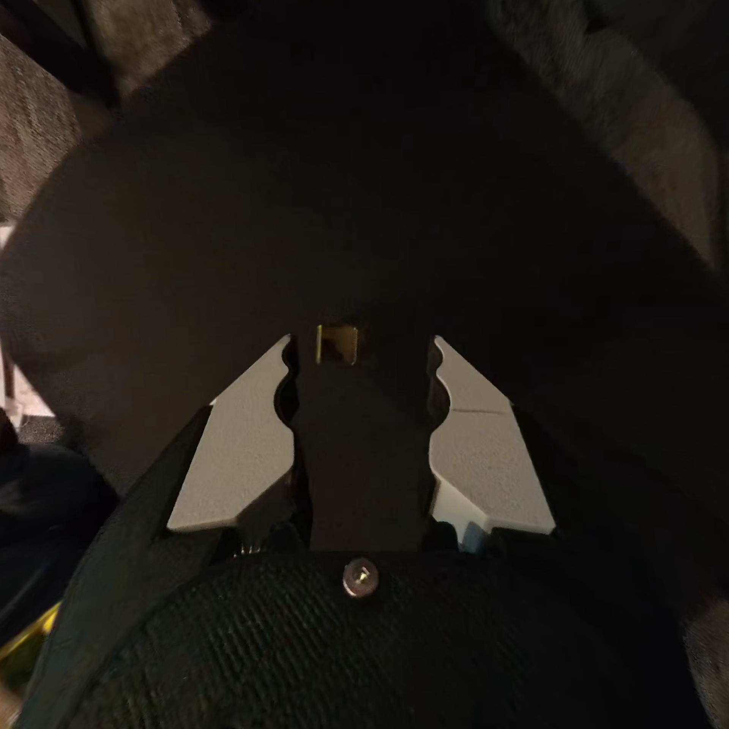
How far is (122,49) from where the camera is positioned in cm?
65.8

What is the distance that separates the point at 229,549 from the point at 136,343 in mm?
217

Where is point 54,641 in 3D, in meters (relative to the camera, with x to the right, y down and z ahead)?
(-0.047, 0.042, 0.047)

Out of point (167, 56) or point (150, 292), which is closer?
point (150, 292)

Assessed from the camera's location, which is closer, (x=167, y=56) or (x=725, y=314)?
(x=725, y=314)

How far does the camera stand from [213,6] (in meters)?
0.199

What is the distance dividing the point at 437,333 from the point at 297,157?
5.92 inches

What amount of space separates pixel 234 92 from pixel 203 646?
273mm

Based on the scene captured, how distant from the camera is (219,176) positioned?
0.204 metres

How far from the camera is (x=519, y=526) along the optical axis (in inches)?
2.41

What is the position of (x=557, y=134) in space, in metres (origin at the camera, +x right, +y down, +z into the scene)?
(0.133, -0.158, 0.211)

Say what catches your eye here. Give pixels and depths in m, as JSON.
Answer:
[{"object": "dark seat", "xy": [355, 197], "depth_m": 0.206}, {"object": "small yellow cube", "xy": [337, 344], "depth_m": 0.198}]

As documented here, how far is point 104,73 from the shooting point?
2.177ft

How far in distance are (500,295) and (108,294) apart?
274 mm

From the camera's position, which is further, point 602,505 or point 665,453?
point 665,453

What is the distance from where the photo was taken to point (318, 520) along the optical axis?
22.1cm

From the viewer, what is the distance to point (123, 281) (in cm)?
21.5

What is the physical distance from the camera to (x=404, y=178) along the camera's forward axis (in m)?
0.206
